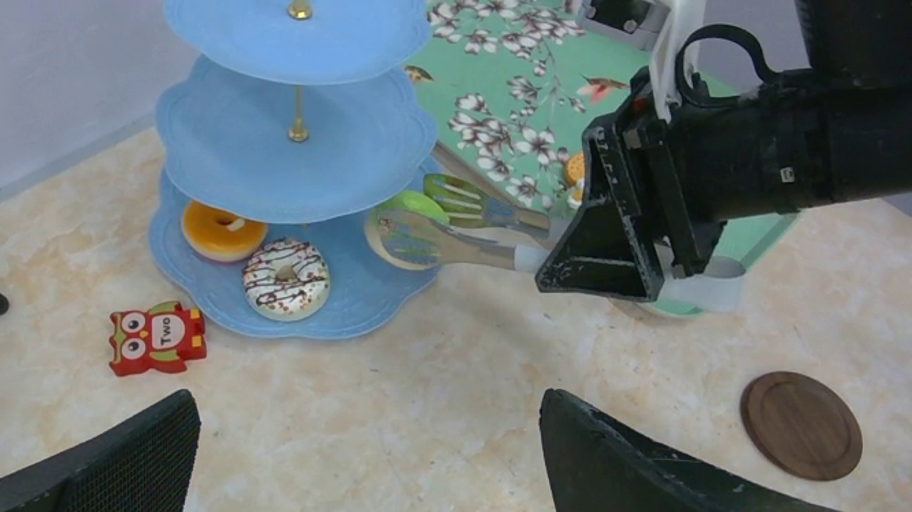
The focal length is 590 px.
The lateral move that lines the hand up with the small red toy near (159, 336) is 16.0 centimetres to the left.
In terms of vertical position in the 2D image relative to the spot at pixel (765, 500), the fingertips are further up.
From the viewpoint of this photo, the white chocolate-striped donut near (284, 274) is 46.9 centimetres away.
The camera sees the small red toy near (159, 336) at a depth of 45.2 centimetres.
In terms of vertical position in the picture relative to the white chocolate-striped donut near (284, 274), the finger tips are further down.
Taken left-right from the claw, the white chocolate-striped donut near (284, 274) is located 6.7 centimetres to the left.
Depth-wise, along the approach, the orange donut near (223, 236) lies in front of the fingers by 28.4 centimetres.
